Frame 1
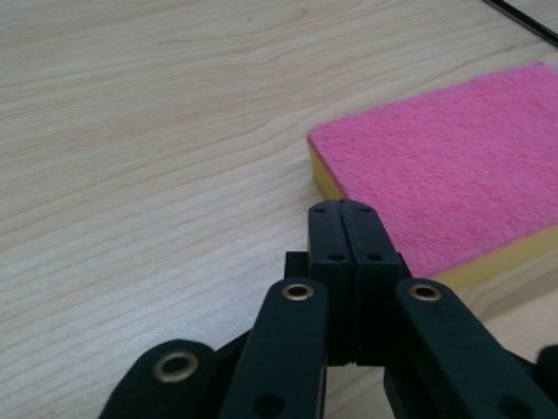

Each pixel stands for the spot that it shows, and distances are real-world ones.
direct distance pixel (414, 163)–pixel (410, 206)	1.9 centimeters
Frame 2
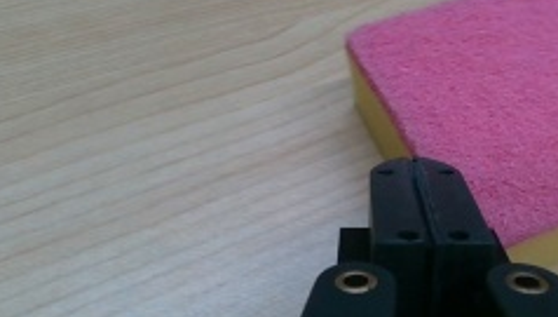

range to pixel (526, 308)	6.2 centimeters
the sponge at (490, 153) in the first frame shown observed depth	13.1 centimeters
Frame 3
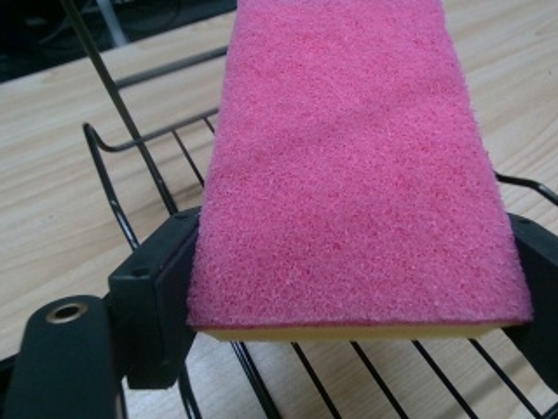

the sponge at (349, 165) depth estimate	8.0 centimeters
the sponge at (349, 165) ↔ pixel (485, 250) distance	3.2 centimeters
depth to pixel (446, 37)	9.8 centimeters
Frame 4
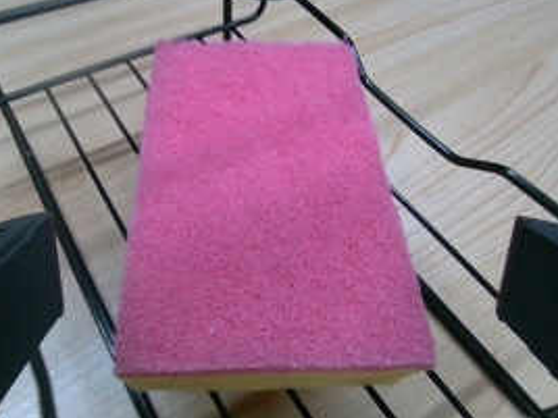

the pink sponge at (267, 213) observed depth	11.5 centimeters
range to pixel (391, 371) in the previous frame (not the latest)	15.4 centimeters
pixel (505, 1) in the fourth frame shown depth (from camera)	31.0 centimeters
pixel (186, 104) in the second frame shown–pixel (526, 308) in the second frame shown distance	12.2 centimeters
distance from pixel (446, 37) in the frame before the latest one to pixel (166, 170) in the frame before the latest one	17.6 centimeters
